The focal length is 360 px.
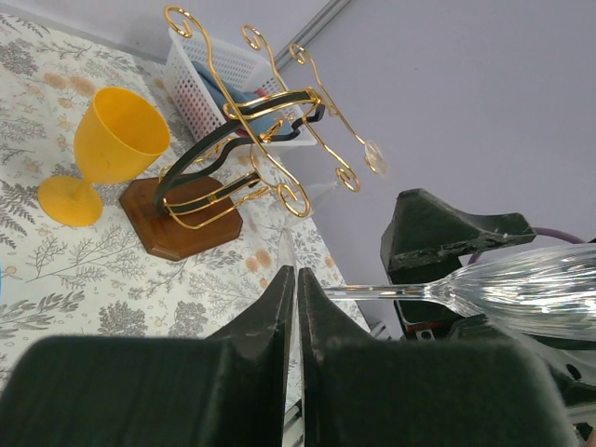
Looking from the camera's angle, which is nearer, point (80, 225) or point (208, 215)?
point (80, 225)

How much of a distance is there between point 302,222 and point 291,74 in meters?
0.416

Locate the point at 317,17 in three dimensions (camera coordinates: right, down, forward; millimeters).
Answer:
(42, -526, 893)

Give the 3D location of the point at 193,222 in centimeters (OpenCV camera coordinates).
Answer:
(-17.0, -1.0, 57.5)

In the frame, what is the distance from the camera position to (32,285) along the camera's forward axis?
0.379m

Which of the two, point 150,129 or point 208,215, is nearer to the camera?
point 150,129

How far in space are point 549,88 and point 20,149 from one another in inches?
34.64

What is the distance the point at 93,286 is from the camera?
0.426 metres

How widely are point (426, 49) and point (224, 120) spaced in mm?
491

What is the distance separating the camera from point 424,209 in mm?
199

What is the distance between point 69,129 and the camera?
0.505m

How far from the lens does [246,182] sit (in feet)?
2.053

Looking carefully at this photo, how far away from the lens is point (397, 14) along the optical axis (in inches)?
32.09

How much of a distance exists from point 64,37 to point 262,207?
445 mm

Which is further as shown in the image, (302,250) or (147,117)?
(302,250)

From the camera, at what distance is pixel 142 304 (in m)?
0.462

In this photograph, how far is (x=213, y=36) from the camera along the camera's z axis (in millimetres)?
797

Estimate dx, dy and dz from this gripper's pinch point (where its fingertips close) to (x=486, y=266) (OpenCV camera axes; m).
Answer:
(0.106, 0.002, 0.048)

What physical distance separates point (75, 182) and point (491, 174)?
757 mm

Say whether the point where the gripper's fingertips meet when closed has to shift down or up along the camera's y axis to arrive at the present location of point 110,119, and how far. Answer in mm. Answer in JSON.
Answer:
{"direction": "up", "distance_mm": 139}

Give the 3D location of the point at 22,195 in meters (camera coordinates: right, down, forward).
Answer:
(-0.323, -0.039, 0.417)

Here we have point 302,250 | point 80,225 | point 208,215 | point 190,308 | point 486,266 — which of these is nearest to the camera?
point 486,266

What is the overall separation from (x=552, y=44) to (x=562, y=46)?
0.69 inches

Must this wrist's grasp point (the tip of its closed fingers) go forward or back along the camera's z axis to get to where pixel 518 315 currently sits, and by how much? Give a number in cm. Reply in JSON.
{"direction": "forward", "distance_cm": 3.5}

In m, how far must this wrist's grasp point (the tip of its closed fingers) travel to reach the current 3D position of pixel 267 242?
0.579

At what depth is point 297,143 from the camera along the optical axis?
31.81 inches

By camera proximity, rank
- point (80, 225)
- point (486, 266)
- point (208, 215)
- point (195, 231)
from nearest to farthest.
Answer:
point (486, 266)
point (80, 225)
point (195, 231)
point (208, 215)
